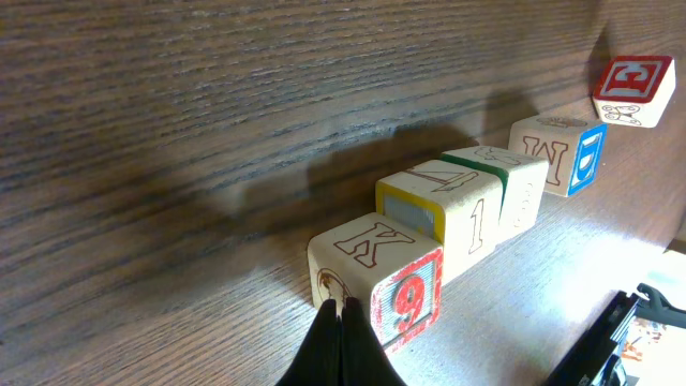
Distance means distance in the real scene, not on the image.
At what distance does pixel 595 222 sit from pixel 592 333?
216mm

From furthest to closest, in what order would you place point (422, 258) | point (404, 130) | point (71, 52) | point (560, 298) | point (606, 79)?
point (560, 298)
point (606, 79)
point (404, 130)
point (422, 258)
point (71, 52)

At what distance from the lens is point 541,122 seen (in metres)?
0.165

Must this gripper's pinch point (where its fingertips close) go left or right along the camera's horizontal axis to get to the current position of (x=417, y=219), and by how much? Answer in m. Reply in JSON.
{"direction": "right", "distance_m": 0.023}

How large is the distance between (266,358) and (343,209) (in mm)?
56

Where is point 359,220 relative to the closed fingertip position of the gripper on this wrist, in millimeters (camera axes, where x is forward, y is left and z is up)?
(22, -6, 25)

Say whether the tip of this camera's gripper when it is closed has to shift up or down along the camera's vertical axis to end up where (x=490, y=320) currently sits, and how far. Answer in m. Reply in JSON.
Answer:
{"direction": "down", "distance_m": 0.048}

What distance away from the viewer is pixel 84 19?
2.49 inches

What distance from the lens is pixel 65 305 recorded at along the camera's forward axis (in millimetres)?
75

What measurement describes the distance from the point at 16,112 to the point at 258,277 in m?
0.066

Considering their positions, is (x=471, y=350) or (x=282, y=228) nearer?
(x=282, y=228)

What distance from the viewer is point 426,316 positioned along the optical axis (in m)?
0.103

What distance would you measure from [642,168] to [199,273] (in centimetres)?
42.6

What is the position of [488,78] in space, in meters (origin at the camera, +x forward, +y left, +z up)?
(0.144, -0.060, 0.048)

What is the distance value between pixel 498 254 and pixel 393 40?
145 millimetres

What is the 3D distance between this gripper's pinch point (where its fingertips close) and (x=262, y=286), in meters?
0.026

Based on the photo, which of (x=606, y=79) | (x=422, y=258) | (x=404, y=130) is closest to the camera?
(x=422, y=258)

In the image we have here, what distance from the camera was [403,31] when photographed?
10.9 cm

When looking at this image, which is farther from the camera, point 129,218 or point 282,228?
point 282,228

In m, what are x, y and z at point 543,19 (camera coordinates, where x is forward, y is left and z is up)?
(0.157, -0.091, 0.079)

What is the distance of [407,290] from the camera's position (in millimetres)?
95

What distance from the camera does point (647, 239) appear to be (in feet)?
1.605

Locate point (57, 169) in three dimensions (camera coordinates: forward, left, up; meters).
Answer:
(0.067, 0.056, 0.005)

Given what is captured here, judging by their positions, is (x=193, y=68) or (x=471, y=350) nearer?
(x=193, y=68)

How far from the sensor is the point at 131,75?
0.070 m

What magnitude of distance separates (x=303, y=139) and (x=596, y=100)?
20.7cm

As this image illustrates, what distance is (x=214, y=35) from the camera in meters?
0.077
